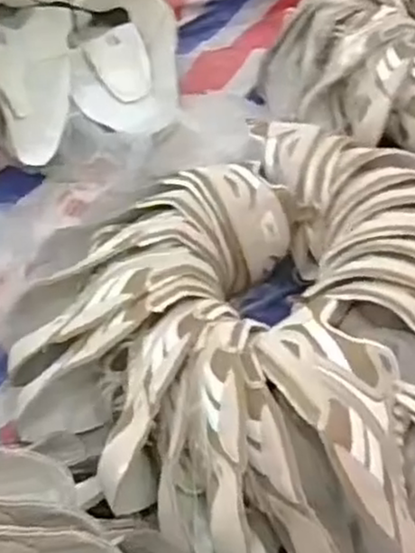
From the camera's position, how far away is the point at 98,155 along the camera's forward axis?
1030 millimetres

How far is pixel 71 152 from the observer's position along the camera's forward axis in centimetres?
103.8

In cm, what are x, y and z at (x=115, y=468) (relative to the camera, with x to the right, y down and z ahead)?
(-8.3, 17.2, 64.4)

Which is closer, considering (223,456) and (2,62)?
(223,456)

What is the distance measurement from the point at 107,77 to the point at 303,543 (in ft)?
2.414

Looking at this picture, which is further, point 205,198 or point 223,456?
point 205,198

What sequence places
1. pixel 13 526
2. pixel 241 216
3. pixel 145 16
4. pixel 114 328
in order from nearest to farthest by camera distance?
pixel 13 526 → pixel 114 328 → pixel 241 216 → pixel 145 16

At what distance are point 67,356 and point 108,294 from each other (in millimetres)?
81

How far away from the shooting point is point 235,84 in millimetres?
1140

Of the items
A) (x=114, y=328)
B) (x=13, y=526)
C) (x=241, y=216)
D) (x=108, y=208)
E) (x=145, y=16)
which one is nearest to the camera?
(x=13, y=526)

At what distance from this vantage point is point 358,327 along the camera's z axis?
78.0 cm

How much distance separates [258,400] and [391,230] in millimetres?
259

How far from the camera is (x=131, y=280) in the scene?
0.778m

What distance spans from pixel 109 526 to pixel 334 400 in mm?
231

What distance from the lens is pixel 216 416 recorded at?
66.0 centimetres

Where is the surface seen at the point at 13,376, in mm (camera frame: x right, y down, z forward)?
(-212, 110, 772)

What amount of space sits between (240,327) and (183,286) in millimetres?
103

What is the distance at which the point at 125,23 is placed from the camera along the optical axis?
3.624 feet

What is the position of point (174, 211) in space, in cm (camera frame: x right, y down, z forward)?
(-3.9, -7.6, 82.7)

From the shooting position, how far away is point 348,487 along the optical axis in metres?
0.624

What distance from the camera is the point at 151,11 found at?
1058 mm

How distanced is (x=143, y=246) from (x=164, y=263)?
3.2cm

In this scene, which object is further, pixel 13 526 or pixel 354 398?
pixel 354 398
